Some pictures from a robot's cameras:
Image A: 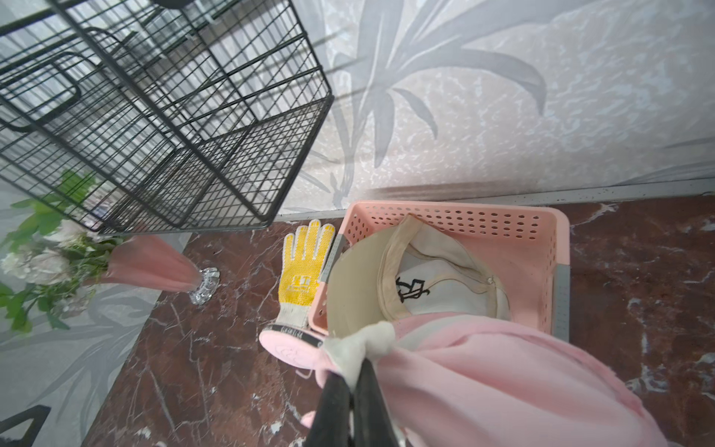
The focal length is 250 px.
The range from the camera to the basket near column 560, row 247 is 27.1 cm.
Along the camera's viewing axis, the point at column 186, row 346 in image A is 58.8 cm out.
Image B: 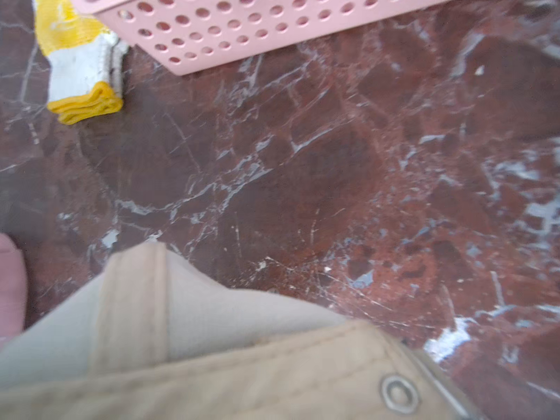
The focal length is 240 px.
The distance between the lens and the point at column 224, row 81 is 20.4 cm.
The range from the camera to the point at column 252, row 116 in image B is 19.7 cm.
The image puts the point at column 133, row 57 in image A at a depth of 32.7 cm.
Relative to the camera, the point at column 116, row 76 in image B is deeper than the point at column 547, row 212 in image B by 7.0 cm.
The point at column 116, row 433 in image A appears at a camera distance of 55.8 cm.
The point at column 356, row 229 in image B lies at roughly 17.5 cm from the camera.
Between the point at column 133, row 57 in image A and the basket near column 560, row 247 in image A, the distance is 56.1 cm.
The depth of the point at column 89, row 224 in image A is 41.0 cm.
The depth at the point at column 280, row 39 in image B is 17.9 cm.
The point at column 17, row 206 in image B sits 25.8 cm from the camera.
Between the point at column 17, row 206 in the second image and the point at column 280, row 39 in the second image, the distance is 33.4 cm.
